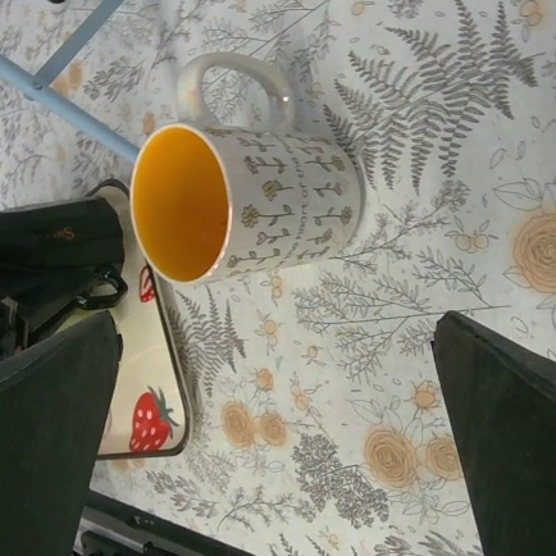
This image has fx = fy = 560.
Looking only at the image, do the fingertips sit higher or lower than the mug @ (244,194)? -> Lower.
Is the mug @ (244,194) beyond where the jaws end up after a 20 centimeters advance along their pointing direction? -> No.
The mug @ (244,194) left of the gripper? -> Yes.
